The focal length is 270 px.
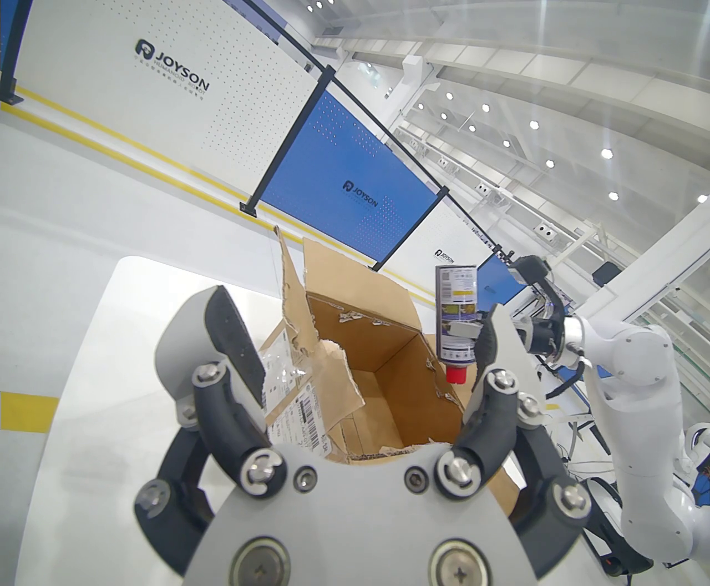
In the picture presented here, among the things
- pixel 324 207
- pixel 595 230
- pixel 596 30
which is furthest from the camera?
pixel 595 230

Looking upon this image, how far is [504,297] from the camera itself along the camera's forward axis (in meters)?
4.196

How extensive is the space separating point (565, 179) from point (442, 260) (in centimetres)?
653.3

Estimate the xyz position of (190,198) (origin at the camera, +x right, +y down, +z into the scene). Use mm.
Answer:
(-1147, -630, 1717)

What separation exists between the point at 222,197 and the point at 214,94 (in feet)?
2.148

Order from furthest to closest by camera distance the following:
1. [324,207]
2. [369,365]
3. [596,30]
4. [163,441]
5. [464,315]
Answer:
[596,30] > [324,207] > [369,365] > [464,315] > [163,441]

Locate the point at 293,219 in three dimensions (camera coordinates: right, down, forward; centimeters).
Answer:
(-59.8, -64.8, 230.7)

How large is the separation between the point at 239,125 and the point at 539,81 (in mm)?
7535

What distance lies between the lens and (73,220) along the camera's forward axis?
1054 mm

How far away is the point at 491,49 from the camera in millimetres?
6388

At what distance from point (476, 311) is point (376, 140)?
2054 mm

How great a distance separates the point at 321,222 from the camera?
240.4 cm

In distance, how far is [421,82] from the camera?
729.4 centimetres

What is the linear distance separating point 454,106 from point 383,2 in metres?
3.622

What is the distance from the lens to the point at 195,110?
1611 millimetres

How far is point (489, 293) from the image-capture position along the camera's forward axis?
4018 mm

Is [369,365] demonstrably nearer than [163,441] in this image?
No

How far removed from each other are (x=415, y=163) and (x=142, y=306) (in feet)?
7.967

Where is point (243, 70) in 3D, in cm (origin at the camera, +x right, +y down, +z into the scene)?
(-73.3, -136.7, 154.1)

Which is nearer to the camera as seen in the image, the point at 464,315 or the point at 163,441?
the point at 163,441

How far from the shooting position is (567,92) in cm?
566.7

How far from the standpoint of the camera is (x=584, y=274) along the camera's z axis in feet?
20.156

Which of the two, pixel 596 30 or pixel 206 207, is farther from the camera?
pixel 596 30
